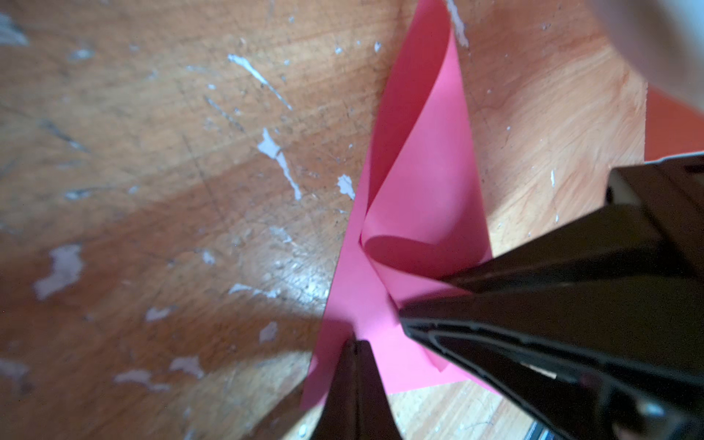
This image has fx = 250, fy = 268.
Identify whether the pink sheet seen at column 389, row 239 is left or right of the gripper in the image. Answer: Right
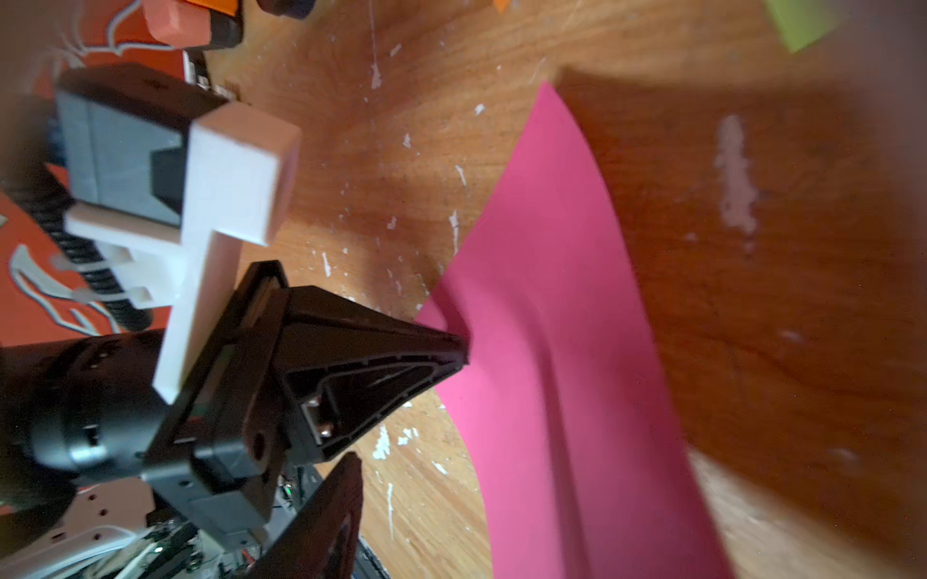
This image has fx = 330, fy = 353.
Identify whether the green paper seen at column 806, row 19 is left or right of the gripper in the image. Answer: Right
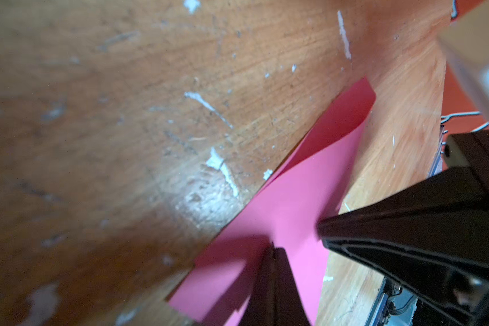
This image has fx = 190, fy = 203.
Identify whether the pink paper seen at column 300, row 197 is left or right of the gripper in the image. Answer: Right
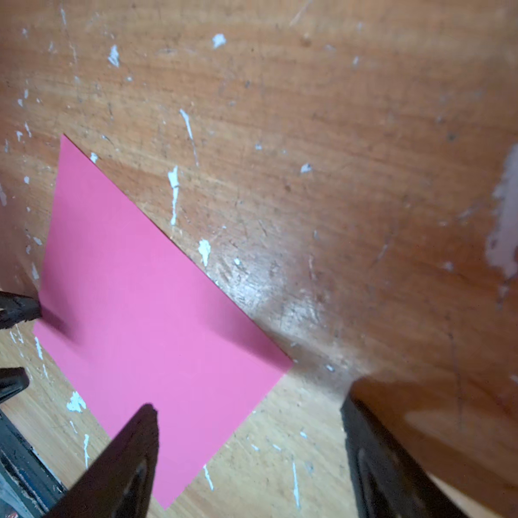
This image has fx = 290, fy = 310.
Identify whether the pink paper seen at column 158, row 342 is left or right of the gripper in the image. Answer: Left
